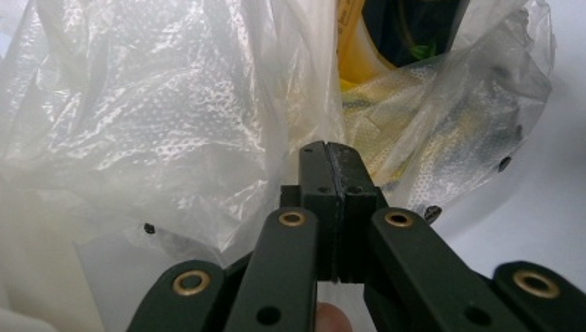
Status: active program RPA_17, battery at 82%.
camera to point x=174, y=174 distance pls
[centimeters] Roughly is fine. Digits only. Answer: 12
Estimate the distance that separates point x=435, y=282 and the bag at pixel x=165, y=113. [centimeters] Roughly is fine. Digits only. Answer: 11
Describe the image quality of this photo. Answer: Slightly soft and grainy
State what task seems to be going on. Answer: The gripper seems to be about to handle one of the items on the white surface.
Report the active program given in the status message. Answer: The active program is RPA_17.
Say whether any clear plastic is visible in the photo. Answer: Yes, there is.
